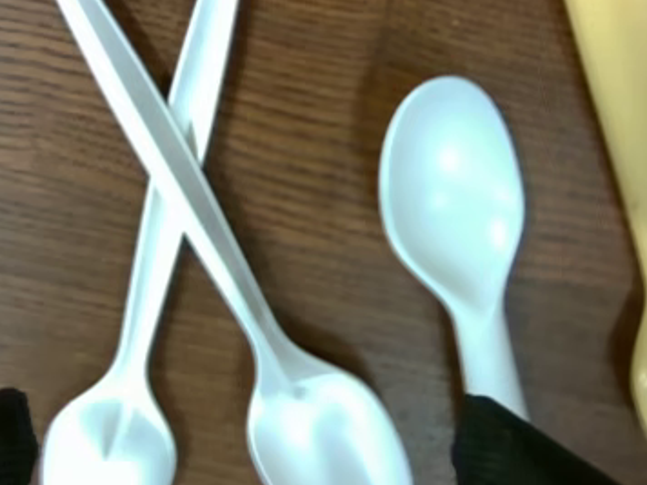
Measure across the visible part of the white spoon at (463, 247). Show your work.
Actual size ≈ 3.0 cm
Endpoints: (393, 248), (517, 247)
Size in pixels = √((517 - 393)² + (248 - 247)²) = 124 px
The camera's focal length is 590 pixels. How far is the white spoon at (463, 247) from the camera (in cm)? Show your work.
Depth = focal length · actual size / size in pixels = 590 · 3.0 / 124 = 14.3 cm
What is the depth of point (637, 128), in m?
0.14
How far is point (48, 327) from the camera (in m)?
0.15
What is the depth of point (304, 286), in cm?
15.2
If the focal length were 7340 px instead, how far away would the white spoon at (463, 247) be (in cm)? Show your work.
Depth = focal length · actual size / size in pixels = 7340 · 3.0 / 124 = 177.6 cm
